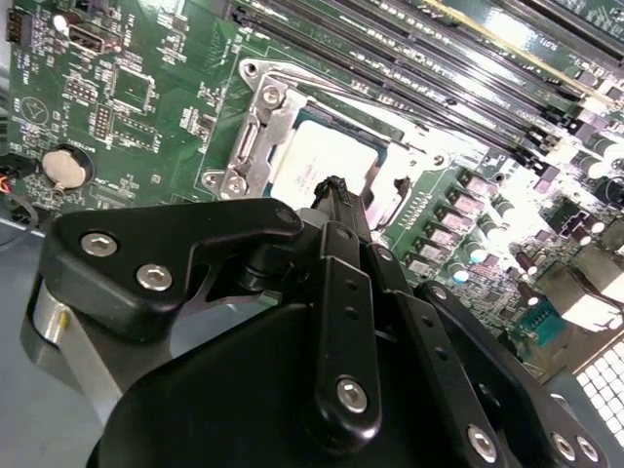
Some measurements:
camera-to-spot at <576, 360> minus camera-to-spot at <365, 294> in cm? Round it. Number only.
11
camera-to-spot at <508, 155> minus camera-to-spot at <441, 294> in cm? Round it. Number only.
6
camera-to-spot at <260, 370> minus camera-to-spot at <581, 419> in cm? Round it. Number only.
-12
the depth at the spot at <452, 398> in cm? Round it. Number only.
7
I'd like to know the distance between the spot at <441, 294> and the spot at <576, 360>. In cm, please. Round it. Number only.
14
